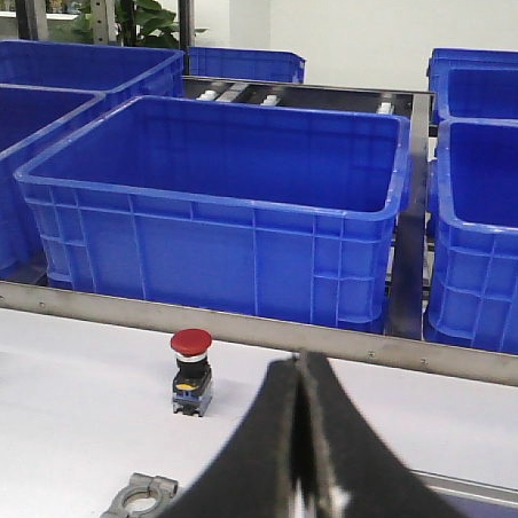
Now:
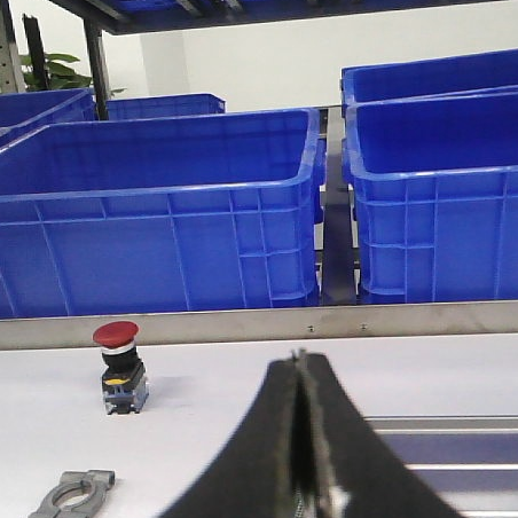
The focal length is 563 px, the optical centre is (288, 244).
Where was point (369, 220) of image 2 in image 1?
[449, 262]
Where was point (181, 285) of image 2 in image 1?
[252, 290]
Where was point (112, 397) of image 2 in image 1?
[180, 398]
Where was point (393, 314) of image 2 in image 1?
[456, 356]
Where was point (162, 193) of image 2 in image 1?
[249, 206]
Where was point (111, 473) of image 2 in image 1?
[175, 483]
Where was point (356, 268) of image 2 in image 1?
[425, 299]
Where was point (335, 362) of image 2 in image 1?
[391, 396]
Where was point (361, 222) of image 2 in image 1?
[440, 260]
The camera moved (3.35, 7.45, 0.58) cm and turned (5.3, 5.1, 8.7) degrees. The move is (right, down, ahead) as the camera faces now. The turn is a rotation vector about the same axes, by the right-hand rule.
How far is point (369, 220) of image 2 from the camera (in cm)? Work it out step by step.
Same point in image 1: (449, 262)
Lens distortion: small
With the camera's turn undone = (449, 262) rotated by (-5.3, -5.1, -8.7) degrees = (402, 293)
Parallax in y = 293 − 220 = 73 px
Pixels from centre = 293 − 244 = 49 px
Depth = (focal length × move down − pixels from centre × move ahead) ÷ parallax = (563 × 7.45 − 49 × 0.58) ÷ 73 = (4194.35 − 28.42) ÷ 73 = 4165.93 ÷ 73 = 57.1 cm
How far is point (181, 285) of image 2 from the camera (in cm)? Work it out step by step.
Same point in image 1: (252, 290)
Lens distortion: small
With the camera's turn undone = (252, 290) rotated by (-5.3, -5.1, -8.7) degrees = (212, 352)
Parallax in y = 352 − 285 = 67 px
Pixels from centre = 352 − 244 = 108 px
Depth = (focal length × move down − pixels from centre × move ahead) ÷ parallax = (563 × 7.45 − 108 × 0.58) ÷ 67 = (4194.35 − 62.64) ÷ 67 = 4131.71 ÷ 67 = 61.7 cm
